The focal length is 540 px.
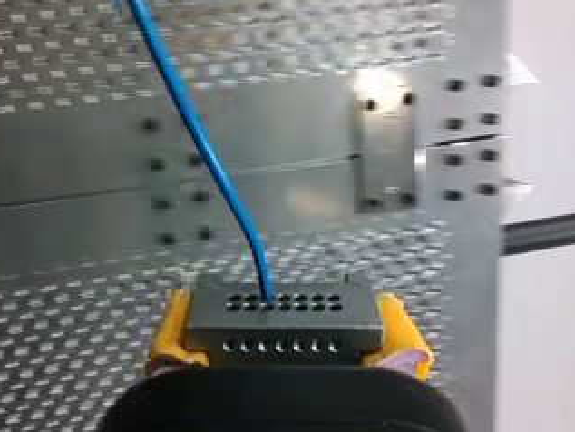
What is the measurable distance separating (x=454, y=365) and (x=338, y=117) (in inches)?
10.20

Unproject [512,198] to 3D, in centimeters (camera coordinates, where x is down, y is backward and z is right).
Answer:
(-1.6, -50.8, 20.6)

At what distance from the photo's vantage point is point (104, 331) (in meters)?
0.448

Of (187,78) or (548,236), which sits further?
(548,236)

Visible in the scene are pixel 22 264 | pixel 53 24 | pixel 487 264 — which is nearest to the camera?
pixel 53 24

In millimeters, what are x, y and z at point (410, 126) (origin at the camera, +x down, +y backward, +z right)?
(-72, -443, 99)

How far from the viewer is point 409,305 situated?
0.488 metres

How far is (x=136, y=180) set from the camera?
42.2 centimetres

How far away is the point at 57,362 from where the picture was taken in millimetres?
448

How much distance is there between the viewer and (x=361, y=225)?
462mm

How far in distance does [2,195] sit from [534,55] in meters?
0.442

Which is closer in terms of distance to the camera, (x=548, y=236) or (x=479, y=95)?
(x=479, y=95)

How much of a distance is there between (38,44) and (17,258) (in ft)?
0.531

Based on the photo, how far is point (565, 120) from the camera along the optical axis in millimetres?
494

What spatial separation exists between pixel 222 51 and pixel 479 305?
0.316 metres

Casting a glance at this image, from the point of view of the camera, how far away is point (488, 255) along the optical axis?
488 mm

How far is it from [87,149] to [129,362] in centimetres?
18.1

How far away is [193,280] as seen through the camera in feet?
1.475

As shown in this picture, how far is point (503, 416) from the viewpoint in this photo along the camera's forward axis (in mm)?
556

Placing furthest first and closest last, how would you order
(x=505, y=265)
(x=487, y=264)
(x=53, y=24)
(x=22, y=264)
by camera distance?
(x=505, y=265), (x=487, y=264), (x=22, y=264), (x=53, y=24)

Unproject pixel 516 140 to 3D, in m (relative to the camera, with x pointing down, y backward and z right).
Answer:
(-0.066, -0.491, 0.202)

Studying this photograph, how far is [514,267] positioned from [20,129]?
0.444m

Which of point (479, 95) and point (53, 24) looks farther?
point (479, 95)
